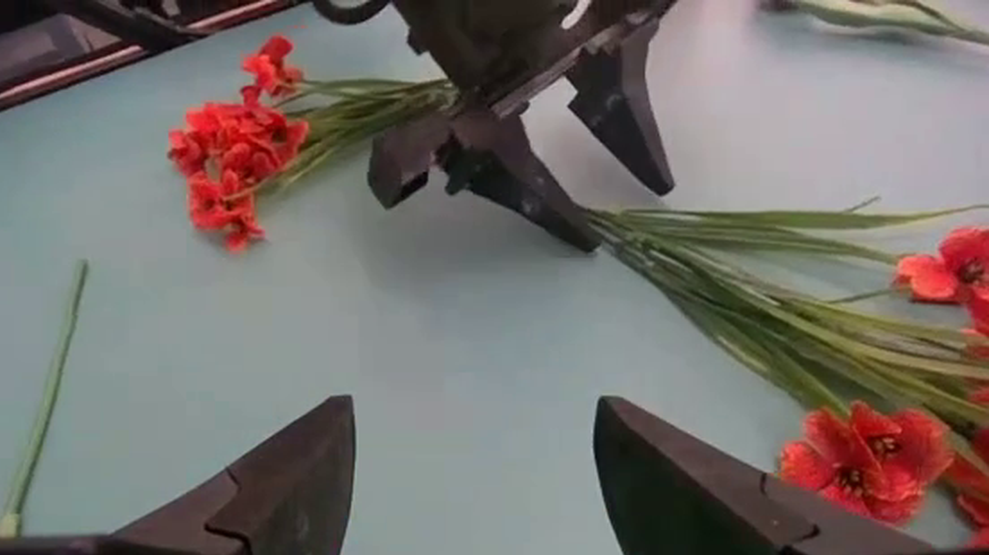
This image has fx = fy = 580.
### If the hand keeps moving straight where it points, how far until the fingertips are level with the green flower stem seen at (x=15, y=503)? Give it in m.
0.109 meters

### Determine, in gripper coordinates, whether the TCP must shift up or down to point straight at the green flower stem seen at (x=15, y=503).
down

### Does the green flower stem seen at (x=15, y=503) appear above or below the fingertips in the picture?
below

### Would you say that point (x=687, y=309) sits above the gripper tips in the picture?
yes

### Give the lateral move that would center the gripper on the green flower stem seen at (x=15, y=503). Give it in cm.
left: 18.9 centimeters

